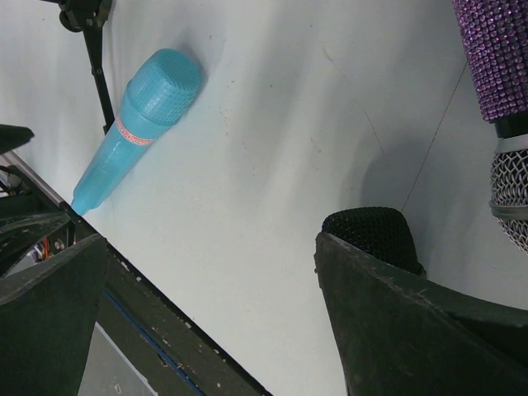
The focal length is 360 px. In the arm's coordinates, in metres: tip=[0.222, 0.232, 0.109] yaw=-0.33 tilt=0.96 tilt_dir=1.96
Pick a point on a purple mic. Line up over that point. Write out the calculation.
Purple mic: pixel (509, 28)
Going straight down, the gripper lands at: (319, 202)
Offset right in the image ≈ 0.083 m
Offset up in the image ≈ 0.079 m
Image right, in the arm's axes = (cos(yaw), sin(yaw)) = (cos(-0.33), sin(-0.33)) = (0.946, -0.324)
Image up, in the arm's axes = (-sin(yaw), cos(yaw)) = (0.324, 0.946)
Move = offset right · image right + offset up · image up = 0.083 · (0.946, -0.324) + 0.079 · (0.324, 0.946) = (0.104, 0.048) m
New position = tip + move = (0.222, 0.232) + (0.104, 0.048) = (0.326, 0.280) m
Distance to move = √(0.104² + 0.048²) = 0.115 m
Lined up already (within 0.02 m)? 0.115 ≥ 0.02, so no
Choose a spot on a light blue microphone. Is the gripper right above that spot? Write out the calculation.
Light blue microphone: pixel (162, 90)
Going straight down, the gripper lands at: (319, 202)
Offset right in the image ≈ -0.094 m
Offset up in the image ≈ 0.069 m
Image right, in the arm's axes = (cos(yaw), sin(yaw)) = (cos(-0.33), sin(-0.33)) = (0.946, -0.324)
Image up, in the arm's axes = (-sin(yaw), cos(yaw)) = (0.324, 0.946)
Move = offset right · image right + offset up · image up = -0.094 · (0.946, -0.324) + 0.069 · (0.324, 0.946) = (-0.067, 0.096) m
New position = tip + move = (0.222, 0.232) + (-0.067, 0.096) = (0.155, 0.328) m
Distance to move = √((-0.067)² + 0.096²) = 0.117 m
Lined up (within 0.02 m)? 0.117 ≥ 0.02, so no
